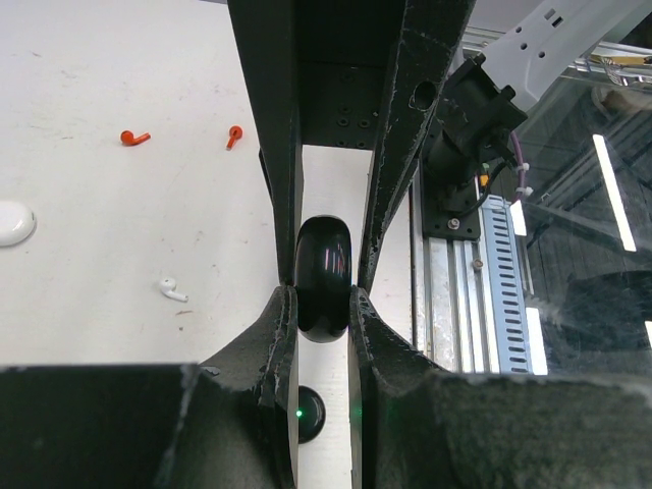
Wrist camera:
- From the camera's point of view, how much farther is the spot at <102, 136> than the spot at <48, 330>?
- Depth difference is 10.3cm.
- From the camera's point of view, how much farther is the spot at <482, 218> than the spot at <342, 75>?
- Depth difference is 33.6cm.
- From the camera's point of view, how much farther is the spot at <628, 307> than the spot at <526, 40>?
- Depth difference is 10.7cm.
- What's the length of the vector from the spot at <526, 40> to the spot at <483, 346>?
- roughly 30.0cm
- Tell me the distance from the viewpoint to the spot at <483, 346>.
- Maybe 42.1cm.
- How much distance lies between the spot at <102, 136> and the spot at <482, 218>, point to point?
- They're about 47.4cm apart.
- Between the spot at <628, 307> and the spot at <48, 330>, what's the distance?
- About 62.4cm.
